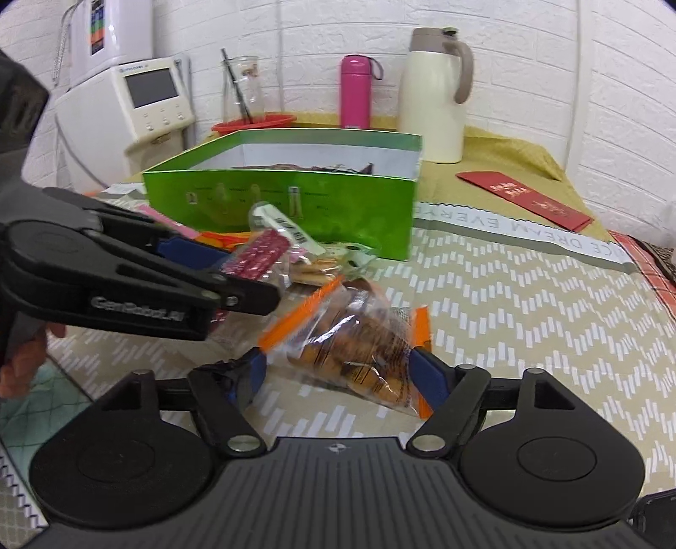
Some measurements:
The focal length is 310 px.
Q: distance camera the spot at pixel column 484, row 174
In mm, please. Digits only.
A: 471
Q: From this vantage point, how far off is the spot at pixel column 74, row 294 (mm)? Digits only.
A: 71
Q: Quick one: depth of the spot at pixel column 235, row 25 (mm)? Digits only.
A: 578
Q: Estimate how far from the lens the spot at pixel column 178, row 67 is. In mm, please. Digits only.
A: 661
